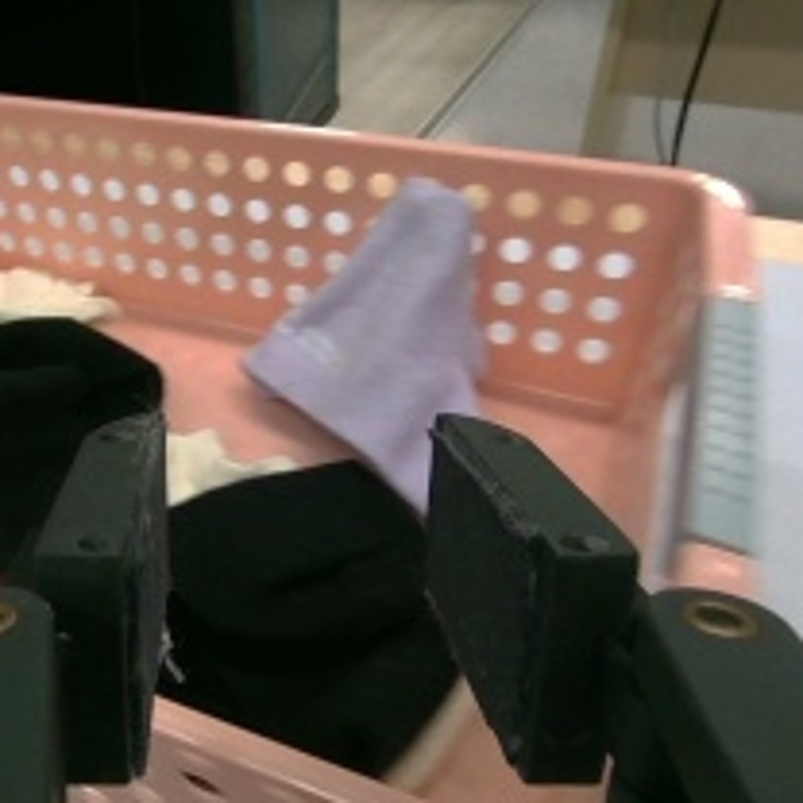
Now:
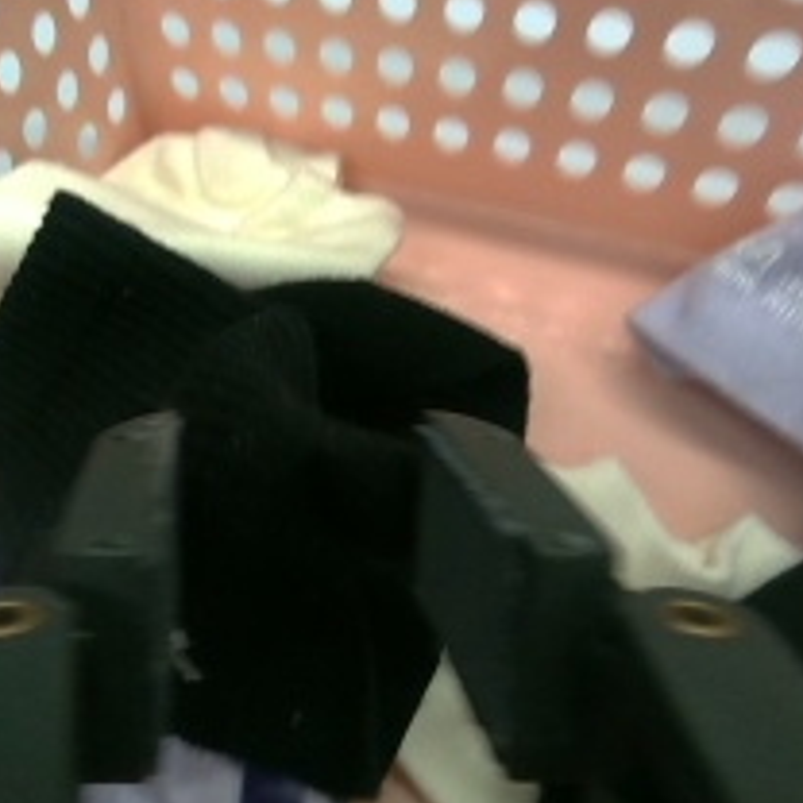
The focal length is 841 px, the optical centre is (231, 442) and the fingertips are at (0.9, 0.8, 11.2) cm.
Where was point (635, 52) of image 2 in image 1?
[235, 215]
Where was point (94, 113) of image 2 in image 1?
out of view
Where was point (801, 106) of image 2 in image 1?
[318, 244]
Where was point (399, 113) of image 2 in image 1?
[127, 257]
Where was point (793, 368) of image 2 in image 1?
[308, 373]
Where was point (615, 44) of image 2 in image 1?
[224, 211]
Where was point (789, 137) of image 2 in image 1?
[319, 262]
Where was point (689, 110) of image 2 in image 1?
[270, 249]
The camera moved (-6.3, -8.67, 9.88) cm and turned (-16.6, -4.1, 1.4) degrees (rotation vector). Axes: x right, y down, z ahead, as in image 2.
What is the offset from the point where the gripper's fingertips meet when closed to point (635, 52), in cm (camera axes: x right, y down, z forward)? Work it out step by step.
In image 1: (235, 215)
Lens distortion: small
With the camera's turn undone = (235, 215) rotated by (16.6, 4.1, -1.4) degrees = (291, -80)
Disparity in x = 291 - 635 = -344 px
Pixels from centre = 291 - 231 = 60 px
Depth = (focal length * move right - pixels from centre * move ahead) / disparity = (841 * (-6.3) - 60 * 9.88) / (-344) = (-5298.3 - 592.8) / (-344) = -5891.1 / (-344) = 17.1 cm
Right of the camera = (x - centre x) * depth / focal length = (635 - 231) * 17.1 / 841 = 8.2 cm
Down from the camera = (y - centre y) * depth / focal length = (52 - 442) * 17.1 / 841 = -7.9 cm
Offset = (right, down, depth) - fingertips = (8.2, -7.9, 17.1) - (0.9, 0.8, 11.2) = (7.3, -8.7, 5.9) cm
Between the fingers? no
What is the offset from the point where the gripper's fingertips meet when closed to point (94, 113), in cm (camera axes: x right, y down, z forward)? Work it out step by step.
In image 1: out of view, so can't triangulate
Estimated depth ~ 22.0 cm
Right of the camera = (x - centre x) * depth / focal length = (94 - 231) * 22.0 / 841 = -3.6 cm
Down from the camera = (y - centre y) * depth / focal length = (113 - 442) * 22.0 / 841 = -8.6 cm
Offset = (right, down, depth) - fingertips = (-3.6, -8.6, 22.0) - (0.9, 0.8, 11.2) = (-4.5, -9.4, 10.8) cm
Between the fingers? no
